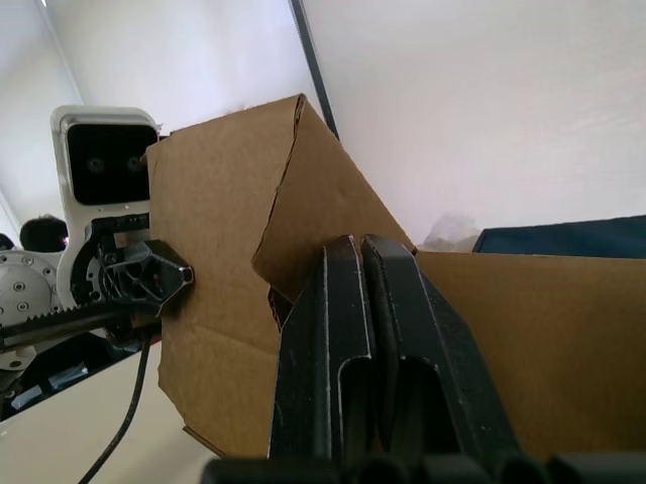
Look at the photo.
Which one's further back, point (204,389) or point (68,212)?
point (68,212)
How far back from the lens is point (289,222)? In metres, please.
0.093
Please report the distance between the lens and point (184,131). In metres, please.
0.131
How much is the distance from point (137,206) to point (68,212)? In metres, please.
0.031
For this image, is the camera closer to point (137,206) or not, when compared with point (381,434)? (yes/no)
no
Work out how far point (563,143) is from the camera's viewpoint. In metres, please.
0.752
